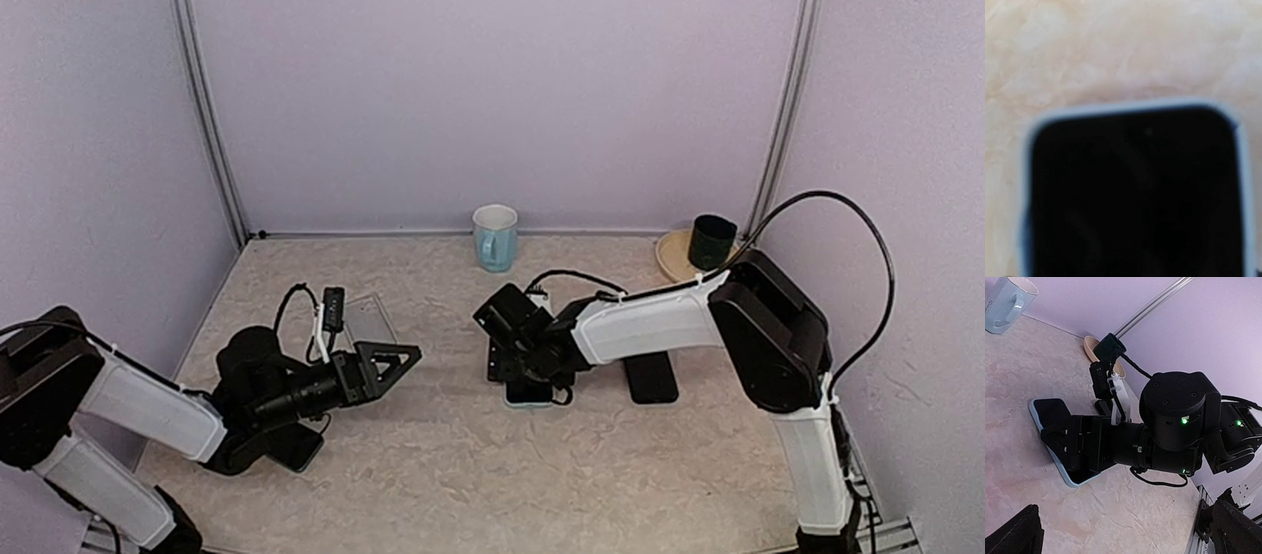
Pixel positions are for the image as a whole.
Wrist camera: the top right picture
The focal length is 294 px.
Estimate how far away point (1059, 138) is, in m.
0.114
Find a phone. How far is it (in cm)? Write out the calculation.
Pixel: (1133, 197)
Edge pixels: (1022, 187), (1251, 187)
Span in pixels = 1251 - 1022 = 229 px
Real span ≈ 8.9 cm
Distance from the camera = focal length × real span / span in pixels = 294 × 8.9 / 229 = 11.4 cm
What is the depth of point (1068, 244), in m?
0.102
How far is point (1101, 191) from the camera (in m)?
0.106
